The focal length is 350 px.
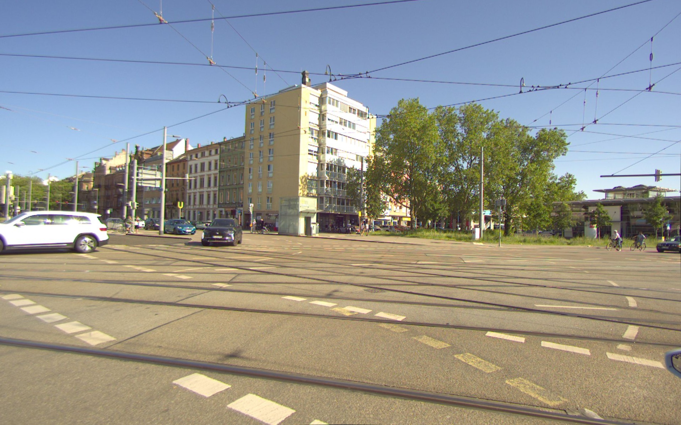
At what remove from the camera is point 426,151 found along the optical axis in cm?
4649

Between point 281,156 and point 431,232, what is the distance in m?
29.1

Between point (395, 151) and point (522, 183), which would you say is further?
point (522, 183)

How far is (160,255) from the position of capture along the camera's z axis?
1309cm

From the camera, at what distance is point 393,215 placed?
248 feet

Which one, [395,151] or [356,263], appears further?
[395,151]

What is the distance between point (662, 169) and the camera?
25877mm

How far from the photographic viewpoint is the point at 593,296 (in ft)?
24.4

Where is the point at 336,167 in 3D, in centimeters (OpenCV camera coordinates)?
(-112, -799, 6069)

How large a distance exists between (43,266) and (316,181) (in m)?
50.5

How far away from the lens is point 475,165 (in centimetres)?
4855

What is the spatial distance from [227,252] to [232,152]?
57.9 m

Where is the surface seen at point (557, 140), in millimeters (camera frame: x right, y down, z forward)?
(32459, -10908, 52881)

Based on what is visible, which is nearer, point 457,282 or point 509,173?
point 457,282

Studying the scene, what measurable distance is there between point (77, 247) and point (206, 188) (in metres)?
62.4

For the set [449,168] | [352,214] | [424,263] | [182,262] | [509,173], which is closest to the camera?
[182,262]

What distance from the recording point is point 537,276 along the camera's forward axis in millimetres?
9941

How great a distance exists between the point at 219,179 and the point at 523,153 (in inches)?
2221

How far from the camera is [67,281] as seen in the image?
7511mm

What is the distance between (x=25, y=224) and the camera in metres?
12.9

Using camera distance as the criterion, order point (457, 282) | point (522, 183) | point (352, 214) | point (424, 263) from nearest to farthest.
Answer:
point (457, 282) → point (424, 263) → point (522, 183) → point (352, 214)

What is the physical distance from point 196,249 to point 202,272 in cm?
726

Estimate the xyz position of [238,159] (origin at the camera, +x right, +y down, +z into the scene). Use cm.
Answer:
(-2006, -1024, 6707)
